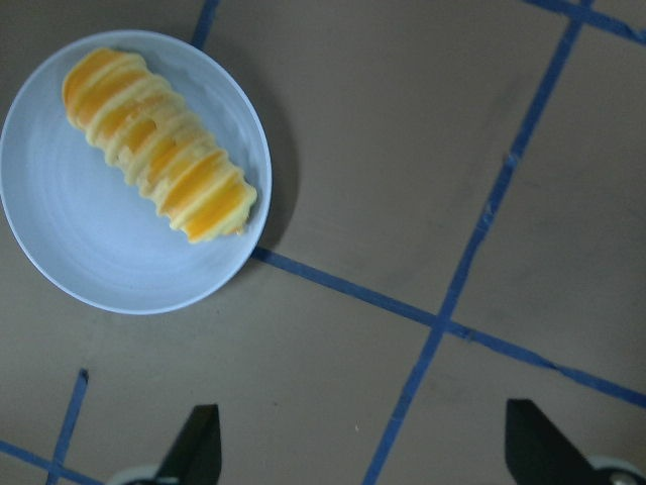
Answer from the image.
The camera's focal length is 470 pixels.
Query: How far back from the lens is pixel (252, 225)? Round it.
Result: 0.34 metres.
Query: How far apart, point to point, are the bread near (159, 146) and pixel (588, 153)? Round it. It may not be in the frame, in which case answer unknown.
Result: 0.30 metres.
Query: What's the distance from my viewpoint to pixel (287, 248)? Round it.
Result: 0.36 metres.
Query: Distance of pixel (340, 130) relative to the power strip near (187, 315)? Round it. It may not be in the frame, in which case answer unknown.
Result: unknown
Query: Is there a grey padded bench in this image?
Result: No.
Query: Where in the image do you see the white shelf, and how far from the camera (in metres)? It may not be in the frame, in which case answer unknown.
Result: unknown
